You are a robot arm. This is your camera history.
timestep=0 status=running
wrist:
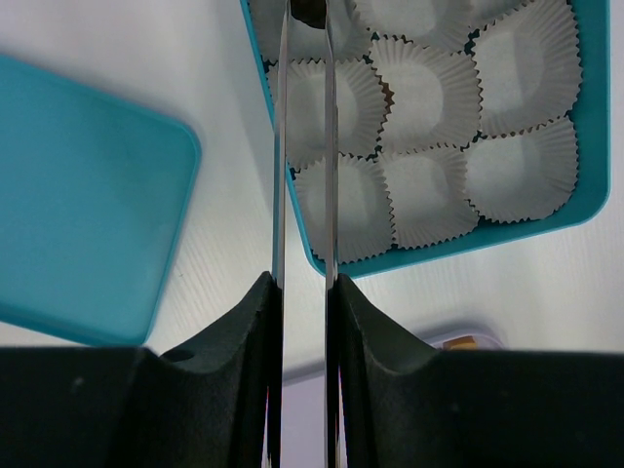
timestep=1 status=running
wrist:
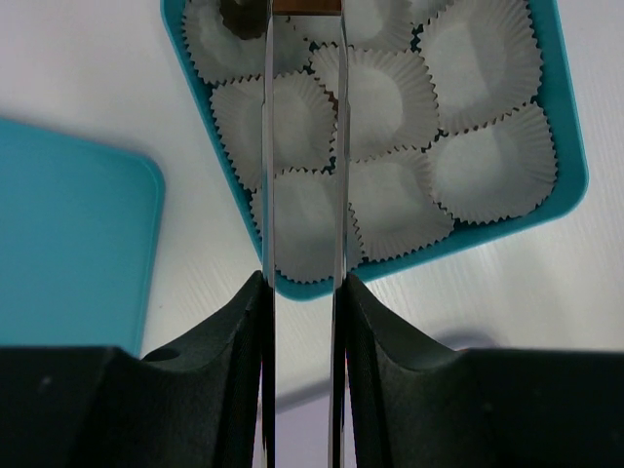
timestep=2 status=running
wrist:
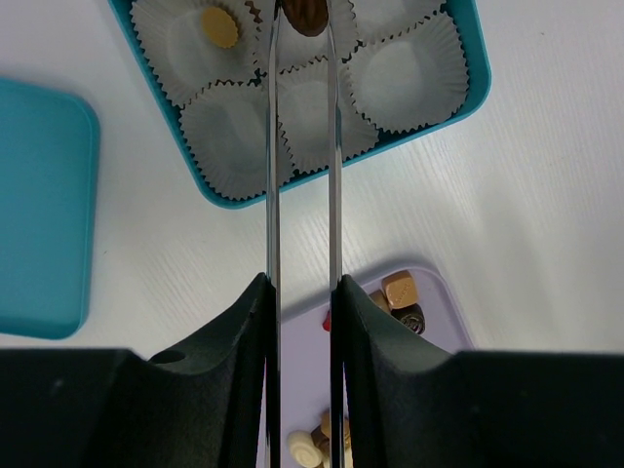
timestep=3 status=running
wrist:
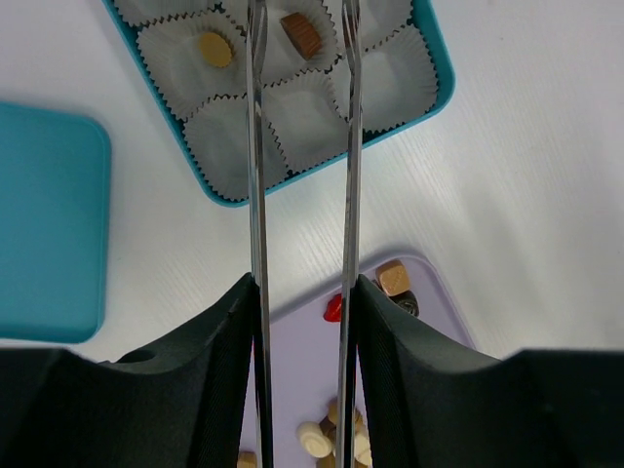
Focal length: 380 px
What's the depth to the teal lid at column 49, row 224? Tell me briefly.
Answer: 30.2 centimeters or so.
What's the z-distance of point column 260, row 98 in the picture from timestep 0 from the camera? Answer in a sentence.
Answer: It's 25.4 centimeters away.
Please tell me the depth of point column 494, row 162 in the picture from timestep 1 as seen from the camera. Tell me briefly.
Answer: 25.0 centimeters from the camera.
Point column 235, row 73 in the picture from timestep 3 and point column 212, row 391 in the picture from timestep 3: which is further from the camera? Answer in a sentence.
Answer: That's point column 235, row 73 in the picture from timestep 3.
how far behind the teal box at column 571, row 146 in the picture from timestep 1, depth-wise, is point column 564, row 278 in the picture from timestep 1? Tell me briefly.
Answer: Around 6.6 centimeters, I think.
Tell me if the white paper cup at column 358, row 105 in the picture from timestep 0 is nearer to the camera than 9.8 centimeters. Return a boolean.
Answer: false
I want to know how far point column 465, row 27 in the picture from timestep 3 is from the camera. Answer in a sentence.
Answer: That's 29.5 centimeters.
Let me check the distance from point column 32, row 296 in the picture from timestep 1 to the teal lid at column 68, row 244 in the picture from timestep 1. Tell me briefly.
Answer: Estimated: 5.5 centimeters.
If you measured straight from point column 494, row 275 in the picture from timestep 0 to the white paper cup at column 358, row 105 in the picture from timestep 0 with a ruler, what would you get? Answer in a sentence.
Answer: That's roughly 17.0 centimeters.
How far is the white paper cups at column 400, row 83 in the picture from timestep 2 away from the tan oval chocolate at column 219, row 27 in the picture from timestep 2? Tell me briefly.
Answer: Around 12.4 centimeters.
